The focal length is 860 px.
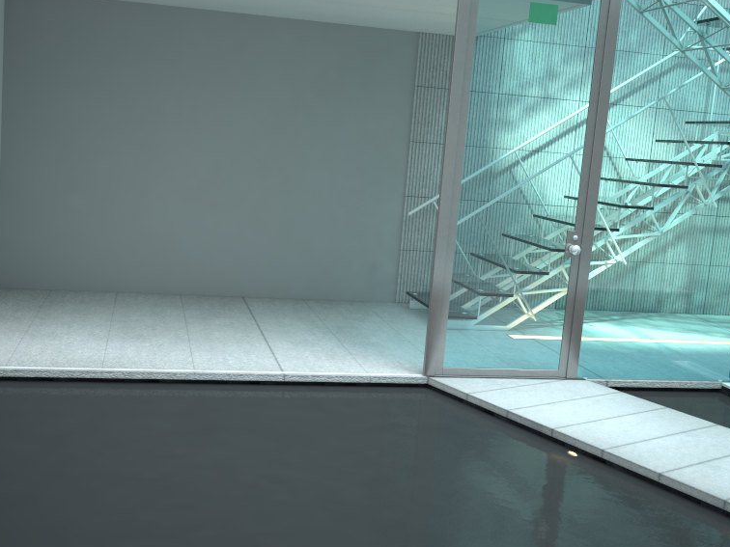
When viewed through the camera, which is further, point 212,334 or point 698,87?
point 212,334

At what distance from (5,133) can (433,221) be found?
309 centimetres

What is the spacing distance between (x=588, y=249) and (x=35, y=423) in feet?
9.42

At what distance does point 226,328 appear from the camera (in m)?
5.17

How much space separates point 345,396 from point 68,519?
178 cm

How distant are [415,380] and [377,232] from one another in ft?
6.89

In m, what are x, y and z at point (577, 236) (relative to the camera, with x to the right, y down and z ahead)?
(1.12, -0.19, 4.58)

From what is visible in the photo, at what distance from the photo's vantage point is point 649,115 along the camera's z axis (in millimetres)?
4557

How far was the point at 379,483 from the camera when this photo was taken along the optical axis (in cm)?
318

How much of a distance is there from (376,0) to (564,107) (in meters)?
1.31

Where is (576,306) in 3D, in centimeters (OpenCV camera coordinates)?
(113, 17, 463)

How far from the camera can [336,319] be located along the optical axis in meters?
5.70

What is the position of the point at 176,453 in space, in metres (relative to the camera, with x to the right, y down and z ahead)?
(-0.73, 0.70, 3.28)

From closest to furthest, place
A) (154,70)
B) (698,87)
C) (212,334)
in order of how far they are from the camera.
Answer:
(698,87)
(212,334)
(154,70)

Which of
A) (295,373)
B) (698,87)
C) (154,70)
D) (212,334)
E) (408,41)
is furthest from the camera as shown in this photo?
(408,41)

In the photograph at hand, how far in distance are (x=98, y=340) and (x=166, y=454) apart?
1570 mm

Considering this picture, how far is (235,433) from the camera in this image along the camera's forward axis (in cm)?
356

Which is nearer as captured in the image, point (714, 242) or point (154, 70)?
point (714, 242)

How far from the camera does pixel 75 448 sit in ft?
10.6

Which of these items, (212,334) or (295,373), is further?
(212,334)

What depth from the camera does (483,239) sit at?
445cm

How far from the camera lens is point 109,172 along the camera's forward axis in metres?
5.83

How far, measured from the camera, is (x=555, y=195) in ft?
14.8
